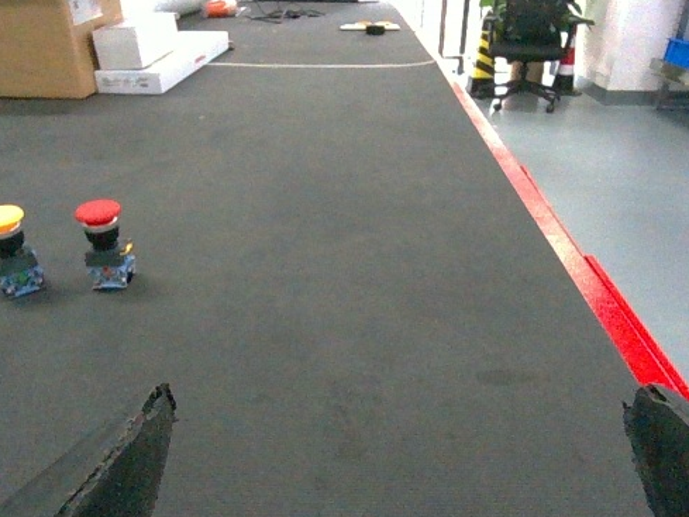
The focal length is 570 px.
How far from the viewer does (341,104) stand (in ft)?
3.636

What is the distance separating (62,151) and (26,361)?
53.3cm

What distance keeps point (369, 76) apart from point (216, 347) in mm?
1019

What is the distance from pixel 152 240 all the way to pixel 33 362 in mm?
208

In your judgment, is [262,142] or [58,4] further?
[58,4]

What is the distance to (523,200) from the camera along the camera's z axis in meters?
0.726

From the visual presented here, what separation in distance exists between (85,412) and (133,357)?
0.202 feet

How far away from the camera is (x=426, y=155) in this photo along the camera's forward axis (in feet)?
2.839

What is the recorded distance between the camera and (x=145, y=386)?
0.410 m

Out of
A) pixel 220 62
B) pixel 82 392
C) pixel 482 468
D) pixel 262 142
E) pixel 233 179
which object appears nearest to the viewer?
pixel 482 468

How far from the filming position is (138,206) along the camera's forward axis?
695mm

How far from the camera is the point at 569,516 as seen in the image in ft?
1.053

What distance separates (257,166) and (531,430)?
563 mm

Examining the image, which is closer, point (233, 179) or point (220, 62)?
point (233, 179)

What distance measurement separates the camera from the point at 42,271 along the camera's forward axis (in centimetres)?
51.6

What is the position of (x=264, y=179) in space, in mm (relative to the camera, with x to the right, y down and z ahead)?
(-111, -107, 778)

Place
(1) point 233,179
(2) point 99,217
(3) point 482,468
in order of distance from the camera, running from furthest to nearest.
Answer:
(1) point 233,179
(2) point 99,217
(3) point 482,468

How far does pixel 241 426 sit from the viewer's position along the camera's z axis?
377 millimetres

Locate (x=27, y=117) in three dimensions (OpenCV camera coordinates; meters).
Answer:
(-0.569, -0.253, 1.017)

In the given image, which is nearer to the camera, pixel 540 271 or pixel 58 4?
pixel 540 271

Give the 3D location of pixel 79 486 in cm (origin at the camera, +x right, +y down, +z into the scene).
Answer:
(-3.4, 3.0, 7.2)

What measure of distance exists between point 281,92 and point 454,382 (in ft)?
3.028

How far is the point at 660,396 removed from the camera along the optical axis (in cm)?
11.0
